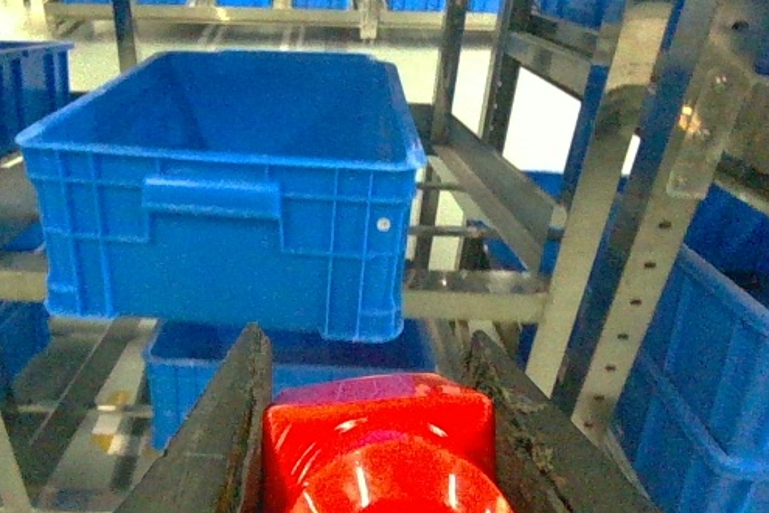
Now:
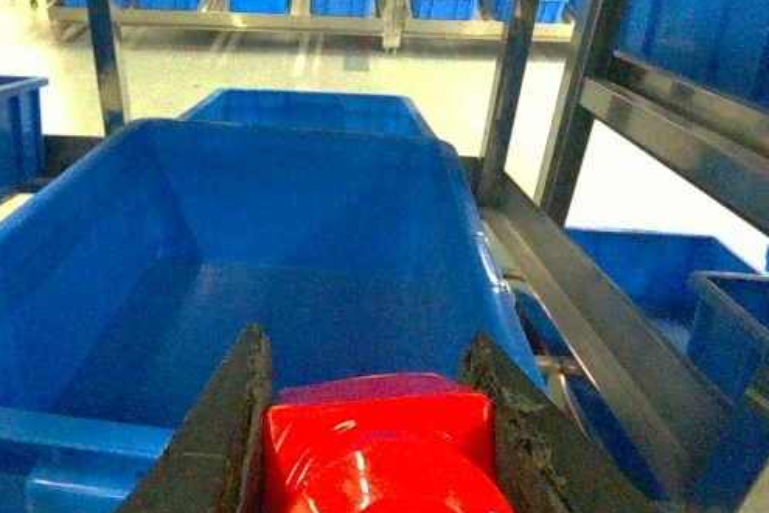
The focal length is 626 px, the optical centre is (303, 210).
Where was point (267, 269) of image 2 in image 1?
hidden
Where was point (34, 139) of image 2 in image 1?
[64, 92]
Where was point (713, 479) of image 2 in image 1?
[551, 248]
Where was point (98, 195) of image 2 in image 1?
[143, 93]
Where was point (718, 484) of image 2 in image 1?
[552, 249]
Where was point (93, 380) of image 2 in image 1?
hidden
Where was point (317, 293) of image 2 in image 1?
hidden
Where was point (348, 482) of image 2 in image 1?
on the gripper
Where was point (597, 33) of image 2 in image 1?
out of view
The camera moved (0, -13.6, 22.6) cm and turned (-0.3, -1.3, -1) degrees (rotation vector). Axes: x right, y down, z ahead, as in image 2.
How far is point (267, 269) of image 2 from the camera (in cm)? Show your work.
Match in image 1: hidden, so can't triangulate
Depth by eye ≈ 67.8 cm
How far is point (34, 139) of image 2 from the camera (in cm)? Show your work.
Match in image 1: (64, 92)
Lens distortion: small
With the camera's turn undone = (64, 92) rotated by (0.3, 1.3, 1) degrees = (82, 86)
Disparity in y = 86 - 139 = -53 px
Pixels from centre = 86 - 210 = -124 px
Depth = (focal length × move down - pixels from centre × move ahead) / disparity = (626 × (-13.6) - (-124) × 22.6) / (-53) = (-8513.6 - (-2802.4)) / (-53) = -5711.2 / (-53) = 107.8 cm
